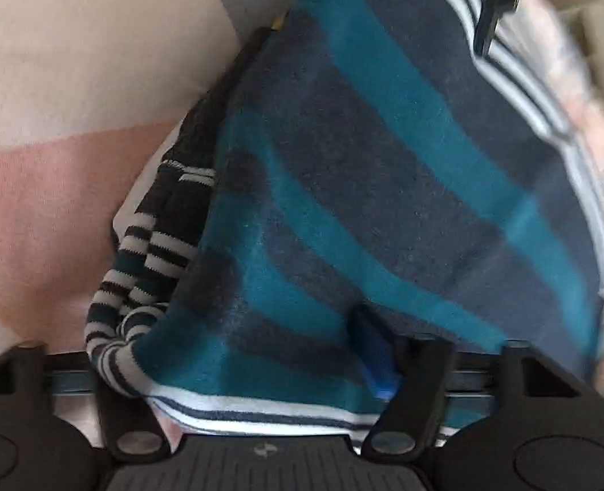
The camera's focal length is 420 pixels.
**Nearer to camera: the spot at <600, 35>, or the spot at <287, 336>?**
The spot at <287, 336>

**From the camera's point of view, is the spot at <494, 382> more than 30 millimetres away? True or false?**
True

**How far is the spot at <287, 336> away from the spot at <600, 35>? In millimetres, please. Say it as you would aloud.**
One thousand five hundred thirty-three millimetres

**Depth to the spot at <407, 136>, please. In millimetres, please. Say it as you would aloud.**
One hundred fifty millimetres

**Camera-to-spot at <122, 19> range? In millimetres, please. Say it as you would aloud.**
Ninety-three millimetres

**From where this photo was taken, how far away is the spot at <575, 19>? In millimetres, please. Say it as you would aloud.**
One thousand one hundred fifty-two millimetres

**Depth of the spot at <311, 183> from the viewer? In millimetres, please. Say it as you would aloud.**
One hundred twenty-one millimetres

